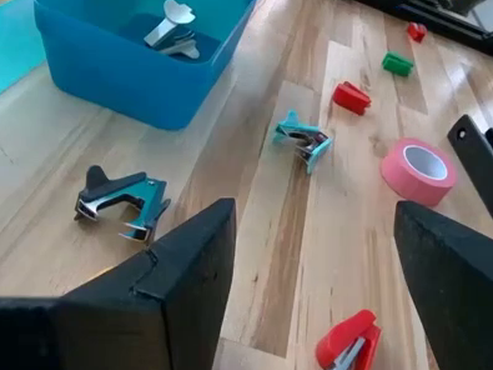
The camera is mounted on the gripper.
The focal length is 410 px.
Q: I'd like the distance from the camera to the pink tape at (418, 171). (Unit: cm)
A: Looks like 34 centimetres.
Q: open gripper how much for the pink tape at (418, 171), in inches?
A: Close to 2 inches.
